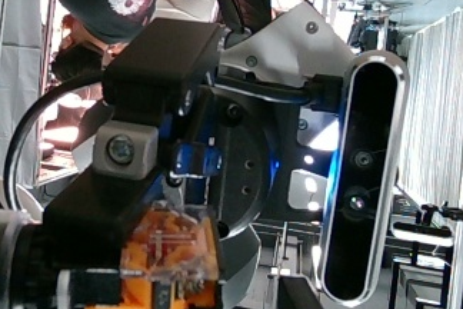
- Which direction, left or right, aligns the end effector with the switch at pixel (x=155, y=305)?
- Hmm, right.
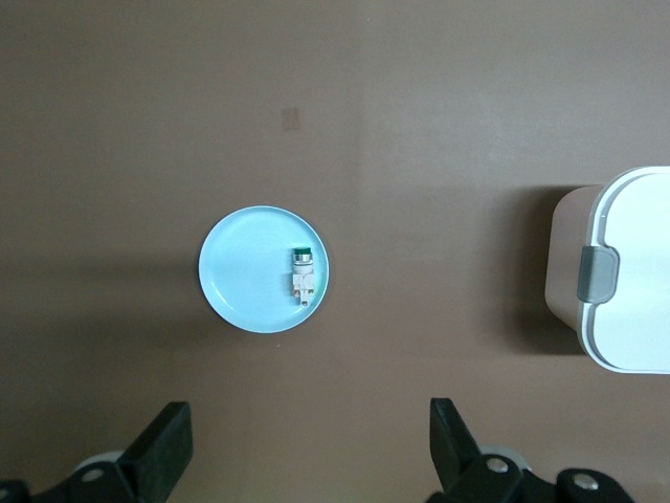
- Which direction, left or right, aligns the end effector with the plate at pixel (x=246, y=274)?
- Hmm, left.
